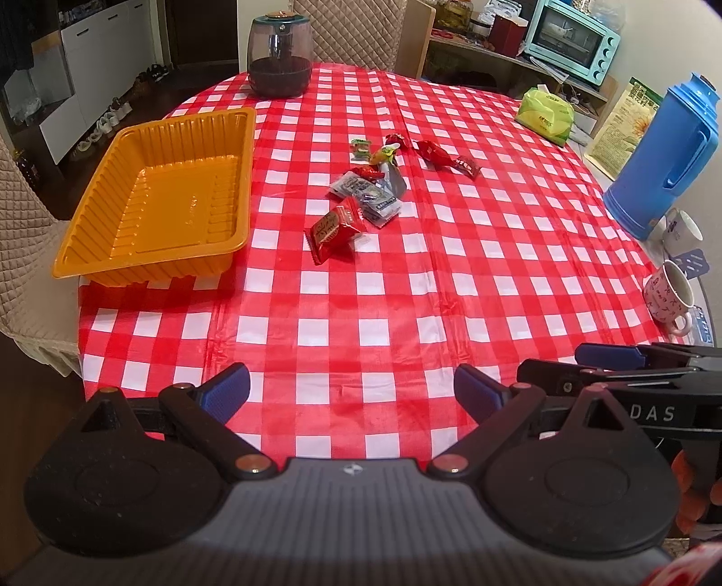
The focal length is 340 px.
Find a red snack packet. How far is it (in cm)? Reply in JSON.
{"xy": [342, 222], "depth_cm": 33.5}
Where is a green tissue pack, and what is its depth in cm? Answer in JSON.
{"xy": [542, 112], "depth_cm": 60.2}
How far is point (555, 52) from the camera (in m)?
0.950
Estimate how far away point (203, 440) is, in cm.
6.6
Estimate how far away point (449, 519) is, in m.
0.044
